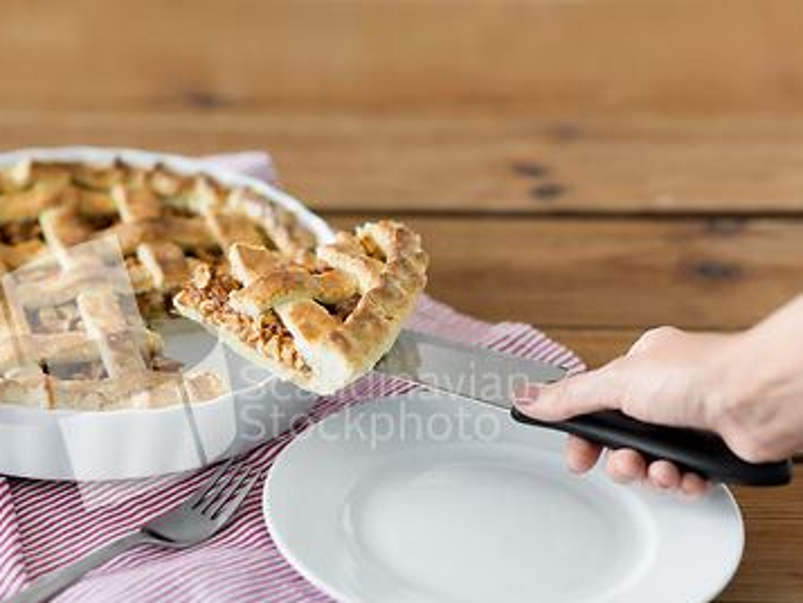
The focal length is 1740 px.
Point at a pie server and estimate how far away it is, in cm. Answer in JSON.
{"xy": [590, 426], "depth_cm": 78.4}
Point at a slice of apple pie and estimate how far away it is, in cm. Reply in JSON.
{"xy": [313, 304], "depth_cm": 84.2}
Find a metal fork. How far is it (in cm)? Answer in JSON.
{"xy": [154, 534], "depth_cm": 79.2}
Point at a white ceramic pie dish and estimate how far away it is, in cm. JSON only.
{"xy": [77, 430], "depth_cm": 81.1}
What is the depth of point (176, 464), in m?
0.840
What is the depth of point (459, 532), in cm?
79.1
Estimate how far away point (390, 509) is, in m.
0.807
